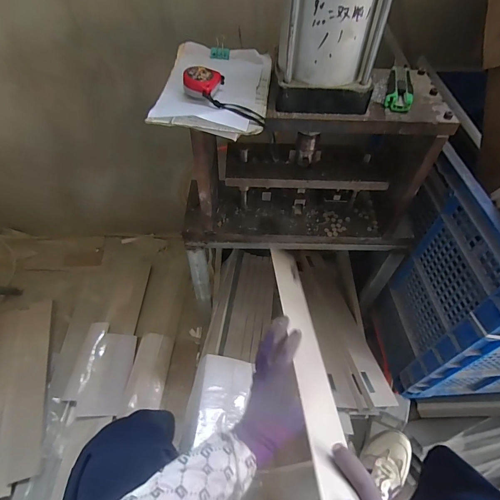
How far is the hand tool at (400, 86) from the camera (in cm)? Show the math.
Opposite edges: (405, 66), (396, 112)
Physical size across the line of sight: about 7.6 cm
Size in the image = sqrt((405 - 396)^2 + (112 - 66)^2) = 47 px
Focal length: about 330 px
Distance = focal length * physical size / size in the image = 330 * 7.6 / 47 = 53.4 cm
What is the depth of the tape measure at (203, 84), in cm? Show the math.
Opposite edges: (182, 82), (224, 82)
Physical size across the line of sight: about 6.1 cm
Size in the image = 224 - 182 = 42 px
Distance = focal length * physical size / size in the image = 330 * 6.1 / 42 = 47.9 cm
